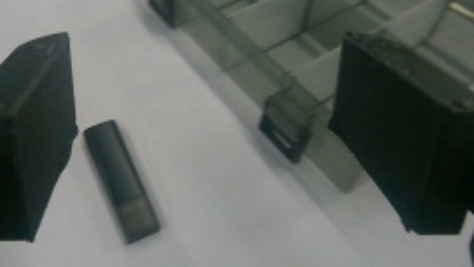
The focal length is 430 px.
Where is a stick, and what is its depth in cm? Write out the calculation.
Position in the image: (122, 180)
Edges: (97, 124), (145, 238)
Span in the image = √((145 - 97)² + (238 - 124)²) = 124 px
Real span ≈ 6.0 cm
Distance = focal length · real span / span in the image = 430 · 6.0 / 124 = 20.8 cm
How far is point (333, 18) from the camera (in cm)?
24.9
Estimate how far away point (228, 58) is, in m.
0.241
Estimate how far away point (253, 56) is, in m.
0.213
